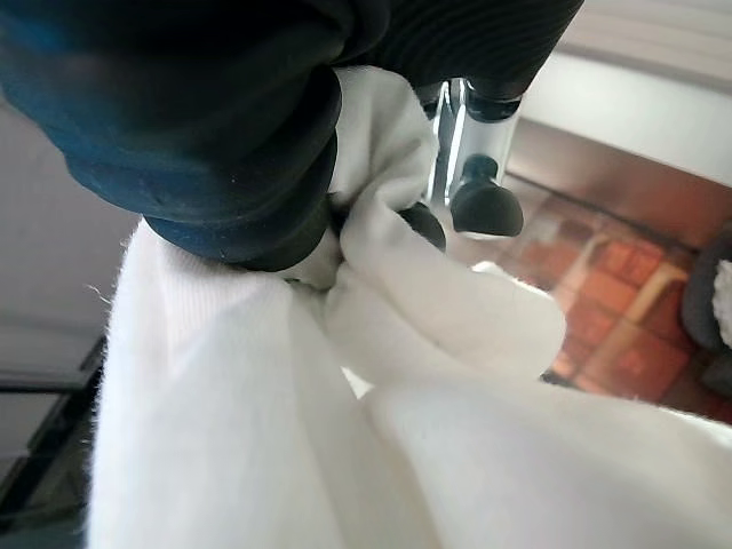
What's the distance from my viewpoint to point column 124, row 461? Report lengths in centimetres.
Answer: ~6.9 centimetres.
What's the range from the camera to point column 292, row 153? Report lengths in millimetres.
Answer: ~62 millimetres.
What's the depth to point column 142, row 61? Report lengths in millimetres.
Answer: ~44 millimetres.
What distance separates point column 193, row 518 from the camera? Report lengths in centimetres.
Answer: ~6.0 centimetres.
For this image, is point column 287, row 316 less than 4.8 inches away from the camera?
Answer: Yes.
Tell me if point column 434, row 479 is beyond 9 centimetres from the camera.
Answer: No.
